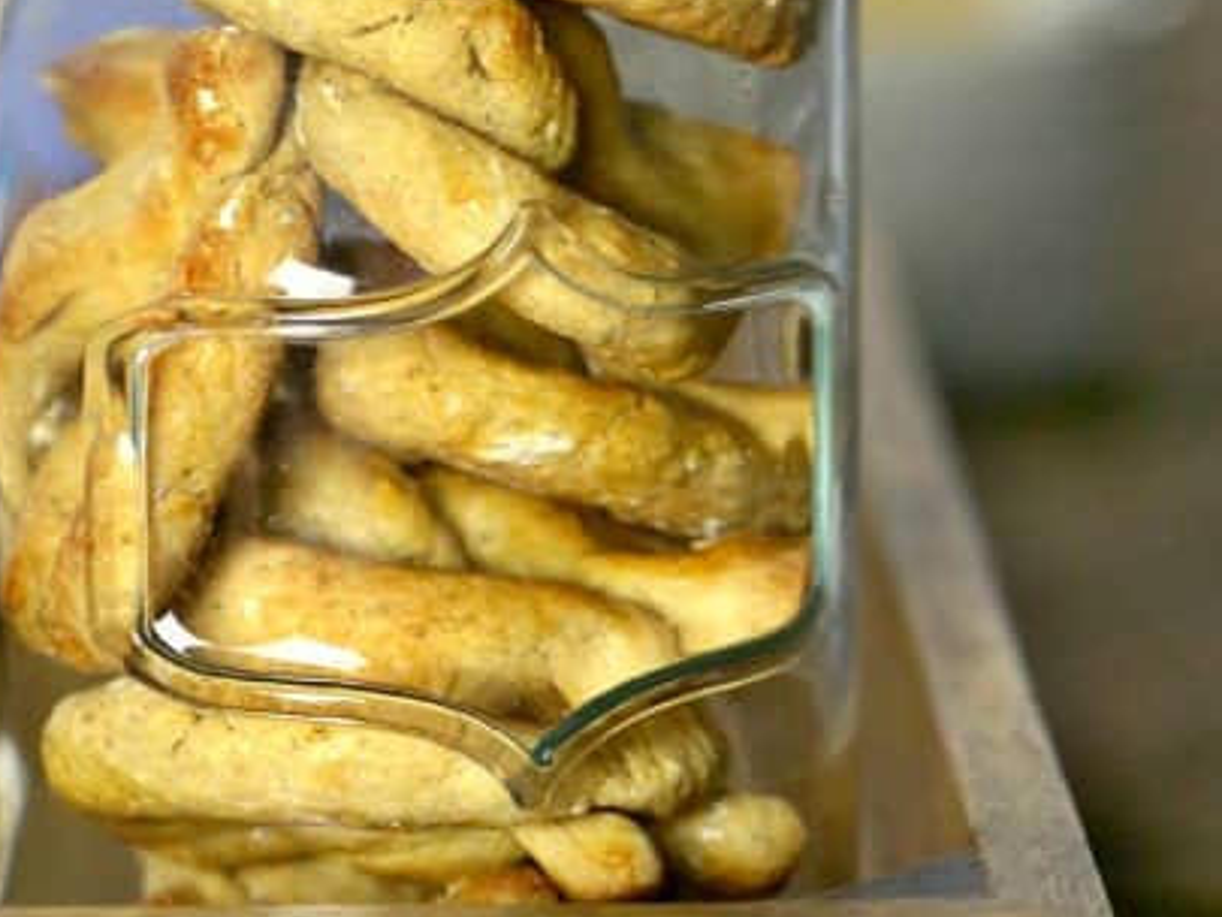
Q1. Give me the longest visible dimension of the golden brown pretzel at (330, 770).
A1. Estimated 6.8cm.

Q2. Quick one: depth of the glass mason jar at (381, 212)?
A2. The camera is 60.9cm from the glass mason jar at (381, 212).

Q3. How distant is the golden brown pretzel at (330, 770) from the glass mason jar at (381, 212)?
A3. Roughly 5.7cm.

